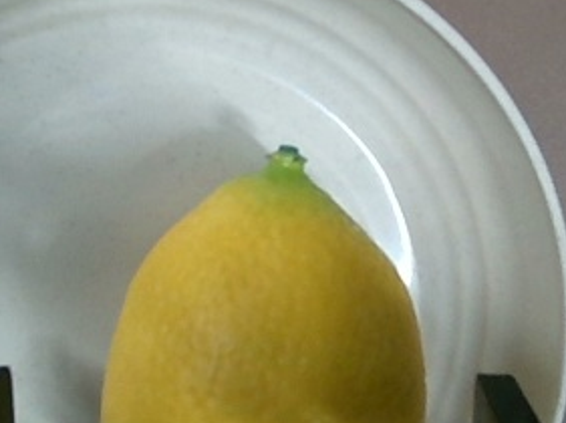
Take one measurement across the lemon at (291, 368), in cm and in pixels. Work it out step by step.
Physical size ≈ 6.0 cm
Edge pixels: (105, 368), (423, 368)
Size in the image = 423 - 105 = 318 px
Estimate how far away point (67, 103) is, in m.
0.170
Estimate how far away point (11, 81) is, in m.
0.165
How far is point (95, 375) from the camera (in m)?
0.180
